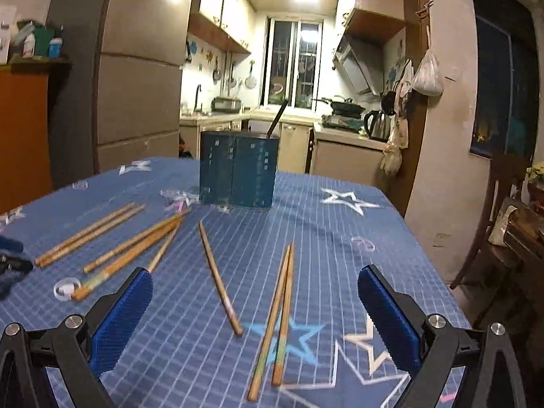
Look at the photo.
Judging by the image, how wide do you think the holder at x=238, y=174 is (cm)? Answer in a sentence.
The breadth of the holder at x=238, y=174 is about 14.5 cm.
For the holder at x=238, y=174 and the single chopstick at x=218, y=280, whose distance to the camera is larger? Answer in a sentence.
Of the pair the holder at x=238, y=174 and the single chopstick at x=218, y=280, the one farther out is the holder.
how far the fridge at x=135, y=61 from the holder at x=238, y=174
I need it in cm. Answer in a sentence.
The direct distance between the fridge at x=135, y=61 and the holder at x=238, y=174 works out to 78.4 cm.
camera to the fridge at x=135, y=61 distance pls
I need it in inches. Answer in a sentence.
Along the camera's viewing axis, the fridge at x=135, y=61 is 33.7 in out.
